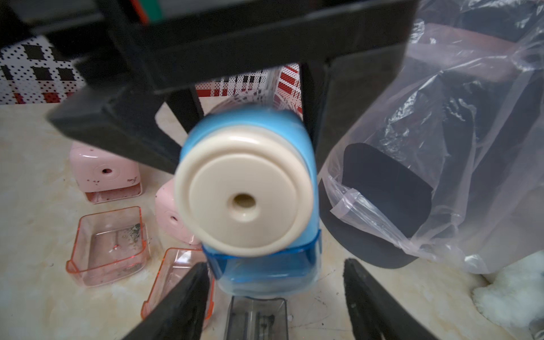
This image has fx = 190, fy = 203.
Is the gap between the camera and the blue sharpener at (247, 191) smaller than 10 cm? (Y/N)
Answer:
Y
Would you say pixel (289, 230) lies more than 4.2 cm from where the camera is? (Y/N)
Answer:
Y
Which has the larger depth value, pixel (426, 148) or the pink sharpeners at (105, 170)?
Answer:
the pink sharpeners at (105, 170)
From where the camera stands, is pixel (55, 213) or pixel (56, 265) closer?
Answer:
pixel (56, 265)
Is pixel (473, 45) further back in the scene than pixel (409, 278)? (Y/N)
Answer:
N
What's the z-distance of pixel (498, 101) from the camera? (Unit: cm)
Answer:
approx. 14.3 cm
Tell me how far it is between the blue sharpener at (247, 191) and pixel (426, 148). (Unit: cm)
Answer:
approx. 18.1 cm
